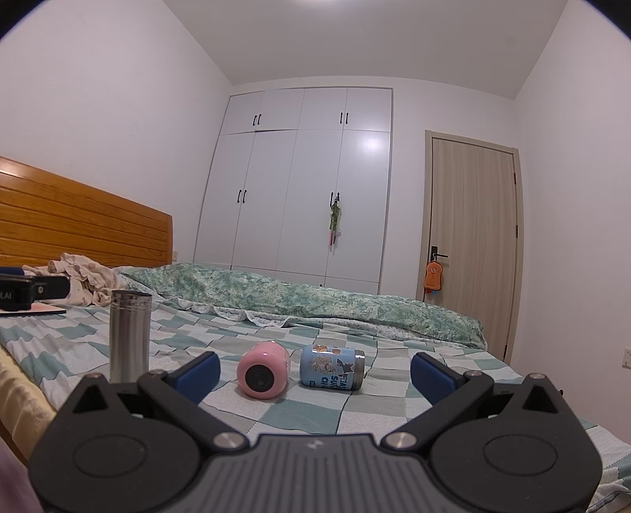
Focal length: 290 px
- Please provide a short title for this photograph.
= Gripper Facing a Bedroom Scene
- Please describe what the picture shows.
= The picture shows a bedroom seen from behind a dark two-fingered gripper, with several cylindrical containers lying or standing on a checked bedsheet in front of a white wardrobe and a wooden door.
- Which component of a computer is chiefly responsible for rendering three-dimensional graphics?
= The graphics processing unit (GPU)
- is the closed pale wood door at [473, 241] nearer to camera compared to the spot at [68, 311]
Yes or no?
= No
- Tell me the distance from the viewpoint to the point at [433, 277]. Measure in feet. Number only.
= 7.2
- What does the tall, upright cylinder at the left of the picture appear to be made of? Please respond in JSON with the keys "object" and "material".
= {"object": "tall upright cylinder", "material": "metal"}
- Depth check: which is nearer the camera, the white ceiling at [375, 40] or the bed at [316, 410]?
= bed
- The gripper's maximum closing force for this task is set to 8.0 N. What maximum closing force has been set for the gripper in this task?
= The maximum closing force is set to 8.0 N.
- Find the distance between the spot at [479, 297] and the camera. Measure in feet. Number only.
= 7.1
